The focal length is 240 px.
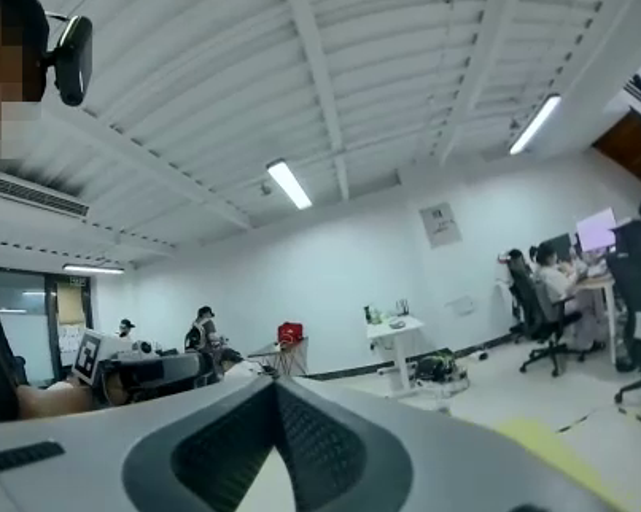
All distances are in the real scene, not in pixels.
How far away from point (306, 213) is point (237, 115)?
229.1 centimetres

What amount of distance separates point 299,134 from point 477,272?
9.939 ft

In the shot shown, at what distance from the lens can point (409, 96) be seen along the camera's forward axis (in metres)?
2.23

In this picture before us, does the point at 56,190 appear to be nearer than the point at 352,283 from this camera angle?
Yes

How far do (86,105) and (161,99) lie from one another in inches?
23.70

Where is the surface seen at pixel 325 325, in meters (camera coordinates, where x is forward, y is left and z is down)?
(3.670, -0.091, 1.068)

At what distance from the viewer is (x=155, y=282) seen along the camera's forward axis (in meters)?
4.41

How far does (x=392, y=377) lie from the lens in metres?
3.09

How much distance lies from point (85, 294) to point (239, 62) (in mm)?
5672

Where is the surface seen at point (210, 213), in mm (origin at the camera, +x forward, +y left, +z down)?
(3609, 1761, -707)

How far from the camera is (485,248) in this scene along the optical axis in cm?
332.4

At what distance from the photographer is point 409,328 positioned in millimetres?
2400

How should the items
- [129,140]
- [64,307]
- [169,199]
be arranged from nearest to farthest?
[129,140]
[169,199]
[64,307]

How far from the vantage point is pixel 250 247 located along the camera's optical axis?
4156mm

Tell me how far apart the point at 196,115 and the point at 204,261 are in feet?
10.19

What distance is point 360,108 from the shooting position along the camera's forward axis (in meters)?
2.27

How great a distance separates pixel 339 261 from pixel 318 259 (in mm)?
331

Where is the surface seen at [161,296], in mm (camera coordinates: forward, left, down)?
(4303, 3312, 853)

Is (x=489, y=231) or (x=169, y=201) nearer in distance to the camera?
(x=169, y=201)

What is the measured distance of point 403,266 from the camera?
11.745 feet

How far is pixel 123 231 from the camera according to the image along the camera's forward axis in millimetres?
3191

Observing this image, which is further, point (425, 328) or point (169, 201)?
point (425, 328)

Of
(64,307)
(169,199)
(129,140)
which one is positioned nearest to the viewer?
(129,140)
